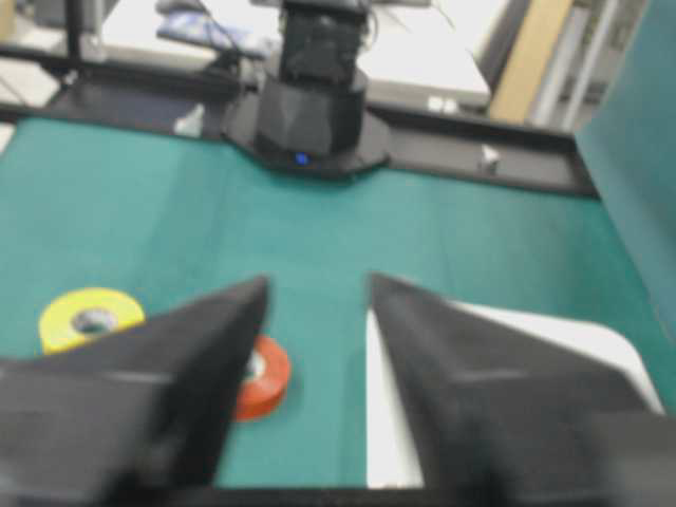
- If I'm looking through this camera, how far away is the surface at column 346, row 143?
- About 75.4 centimeters.
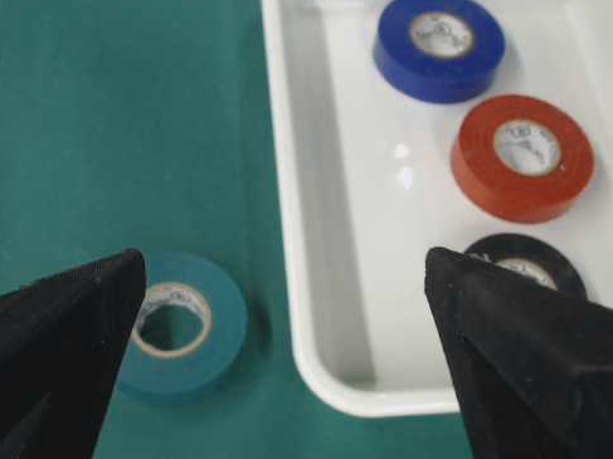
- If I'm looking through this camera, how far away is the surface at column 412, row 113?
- About 46.4 centimeters.
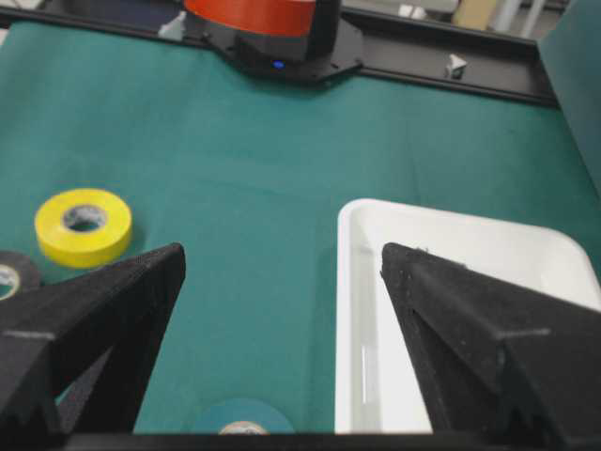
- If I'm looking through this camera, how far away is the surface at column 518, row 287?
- About 11.1 centimeters.
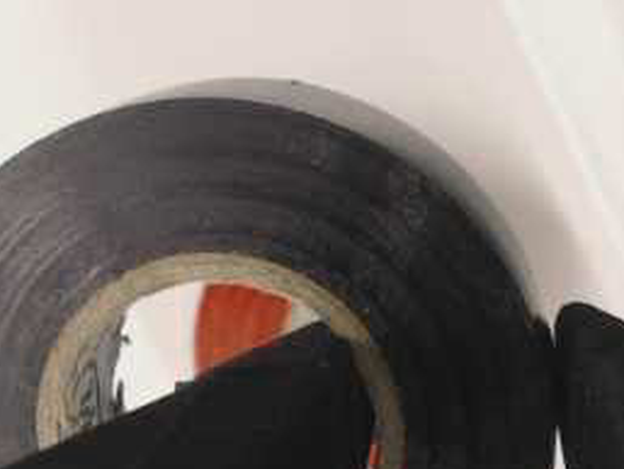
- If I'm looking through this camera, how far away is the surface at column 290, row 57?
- About 35.0 centimeters.
